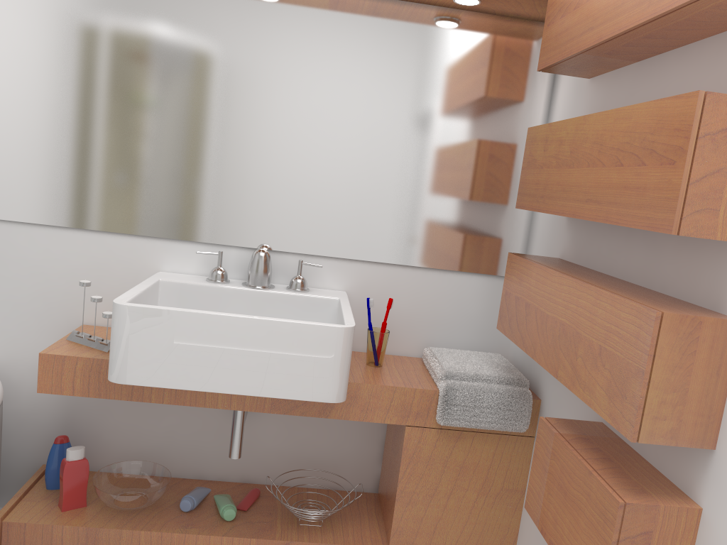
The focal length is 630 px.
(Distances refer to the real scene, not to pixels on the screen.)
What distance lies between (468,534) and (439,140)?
1316 millimetres

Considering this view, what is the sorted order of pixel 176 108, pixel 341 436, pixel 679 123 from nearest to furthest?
pixel 679 123
pixel 176 108
pixel 341 436

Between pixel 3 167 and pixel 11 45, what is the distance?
391 millimetres

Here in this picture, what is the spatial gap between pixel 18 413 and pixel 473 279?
1686mm

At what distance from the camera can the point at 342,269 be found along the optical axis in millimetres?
2235

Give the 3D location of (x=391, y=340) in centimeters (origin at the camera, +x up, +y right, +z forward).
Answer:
(-25, 10, 229)

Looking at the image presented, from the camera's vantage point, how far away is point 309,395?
173 cm

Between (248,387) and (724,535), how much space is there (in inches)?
44.6

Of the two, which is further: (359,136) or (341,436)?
(341,436)

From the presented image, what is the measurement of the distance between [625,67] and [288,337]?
115 centimetres

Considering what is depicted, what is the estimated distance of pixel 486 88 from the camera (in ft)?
7.11

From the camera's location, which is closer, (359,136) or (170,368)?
(170,368)

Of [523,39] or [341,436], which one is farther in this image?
[341,436]

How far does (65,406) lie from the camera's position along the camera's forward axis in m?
2.24

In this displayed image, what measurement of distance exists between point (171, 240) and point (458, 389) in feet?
3.57

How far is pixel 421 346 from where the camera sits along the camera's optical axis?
2302 mm

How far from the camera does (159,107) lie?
2095mm

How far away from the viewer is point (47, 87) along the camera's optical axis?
81.1 inches

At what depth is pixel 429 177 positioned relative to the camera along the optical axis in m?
2.20

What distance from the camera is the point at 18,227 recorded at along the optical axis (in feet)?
6.99

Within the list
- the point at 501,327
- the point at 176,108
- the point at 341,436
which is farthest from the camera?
the point at 341,436

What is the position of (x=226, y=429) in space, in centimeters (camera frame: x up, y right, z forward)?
(-57, -50, 229)

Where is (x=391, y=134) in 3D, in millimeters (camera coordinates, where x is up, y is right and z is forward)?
(475, 97, 2167)
